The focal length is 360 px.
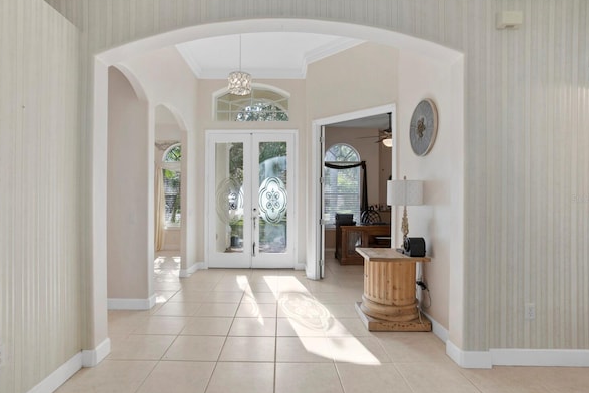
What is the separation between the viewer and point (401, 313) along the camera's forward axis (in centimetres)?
357

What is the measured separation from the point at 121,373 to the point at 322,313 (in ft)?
6.95

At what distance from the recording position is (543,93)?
9.32 feet

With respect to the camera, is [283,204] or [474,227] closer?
[474,227]

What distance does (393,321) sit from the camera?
3546 millimetres

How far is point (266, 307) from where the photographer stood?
4191mm

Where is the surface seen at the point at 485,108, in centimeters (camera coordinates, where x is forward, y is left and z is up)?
(282, -150, 69)

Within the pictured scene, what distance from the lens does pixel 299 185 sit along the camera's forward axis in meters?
6.21

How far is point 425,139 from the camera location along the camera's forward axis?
367cm

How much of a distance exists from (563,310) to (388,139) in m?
4.78

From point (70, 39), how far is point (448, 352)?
153 inches

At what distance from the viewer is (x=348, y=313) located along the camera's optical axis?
159 inches

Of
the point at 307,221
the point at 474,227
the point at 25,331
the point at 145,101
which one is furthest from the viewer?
the point at 307,221

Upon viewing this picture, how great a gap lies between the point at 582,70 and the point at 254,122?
15.0 ft

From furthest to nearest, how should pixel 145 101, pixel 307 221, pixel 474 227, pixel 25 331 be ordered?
pixel 307 221 > pixel 145 101 > pixel 474 227 > pixel 25 331

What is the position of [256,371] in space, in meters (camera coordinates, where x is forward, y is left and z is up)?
(2.67, 0.28, -1.32)

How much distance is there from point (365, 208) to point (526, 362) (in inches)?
233

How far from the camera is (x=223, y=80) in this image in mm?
6358

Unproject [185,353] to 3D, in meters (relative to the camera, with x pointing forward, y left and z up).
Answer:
(2.96, 0.91, -1.32)

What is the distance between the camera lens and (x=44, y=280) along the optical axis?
233cm

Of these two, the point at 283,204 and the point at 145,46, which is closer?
the point at 145,46

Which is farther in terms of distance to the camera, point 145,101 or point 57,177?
point 145,101

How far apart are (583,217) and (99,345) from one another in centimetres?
397
